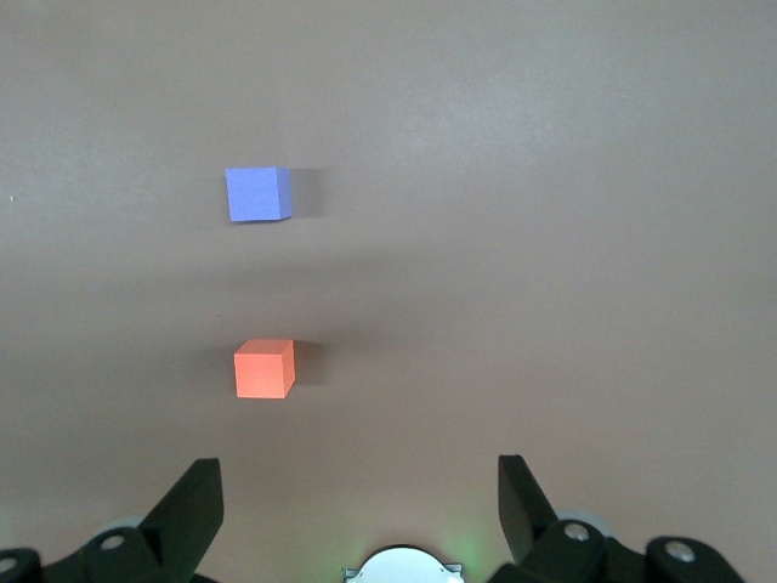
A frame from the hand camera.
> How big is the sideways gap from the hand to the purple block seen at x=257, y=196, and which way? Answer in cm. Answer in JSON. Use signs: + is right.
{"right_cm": -14.0}
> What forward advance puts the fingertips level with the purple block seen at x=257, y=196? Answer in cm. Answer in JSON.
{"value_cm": 39.7}
